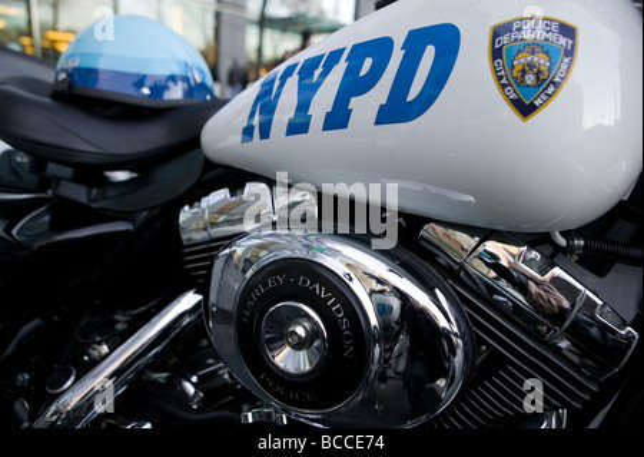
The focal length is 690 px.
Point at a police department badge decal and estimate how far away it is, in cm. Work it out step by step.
Position in the image: (531, 60)
Endpoints: (518, 115), (544, 16)
Apparent size = √((544 - 518)² + (115 - 16)²) = 102 px
Real size ≈ 8.8 cm
Distance from the camera = focal length × real size / apparent size = 690 × 8.8 / 102 = 59.5 cm
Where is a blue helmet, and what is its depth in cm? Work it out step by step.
Position in the image: (133, 65)
Endpoints: (59, 59), (211, 73)
Apparent size = √((211 - 59)² + (73 - 59)²) = 153 px
Real size ≈ 21.8 cm
Distance from the camera = focal length × real size / apparent size = 690 × 21.8 / 153 = 98.3 cm
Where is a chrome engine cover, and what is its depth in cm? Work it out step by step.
Position in the image: (337, 330)
Endpoints: (211, 287), (468, 370)
Apparent size = √((468 - 211)² + (370 - 287)²) = 270 px
Real size ≈ 26.9 cm
Distance from the camera = focal length × real size / apparent size = 690 × 26.9 / 270 = 68.7 cm
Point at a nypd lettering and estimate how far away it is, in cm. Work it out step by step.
Position in the image: (359, 83)
Endpoints: (248, 118), (457, 52)
Apparent size = √((457 - 248)² + (118 - 52)²) = 219 px
Real size ≈ 21.3 cm
Distance from the camera = focal length × real size / apparent size = 690 × 21.3 / 219 = 67.1 cm
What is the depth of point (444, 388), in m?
0.678
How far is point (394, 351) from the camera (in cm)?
67.1
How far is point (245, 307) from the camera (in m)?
0.736
